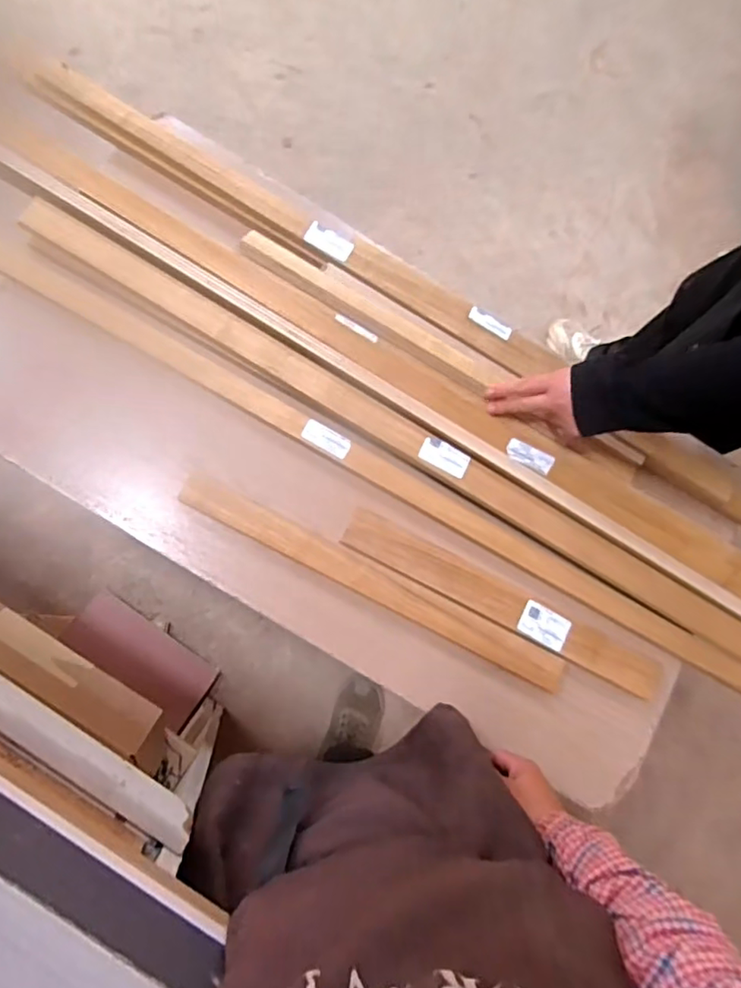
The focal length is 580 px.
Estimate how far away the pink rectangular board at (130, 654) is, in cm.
117.5
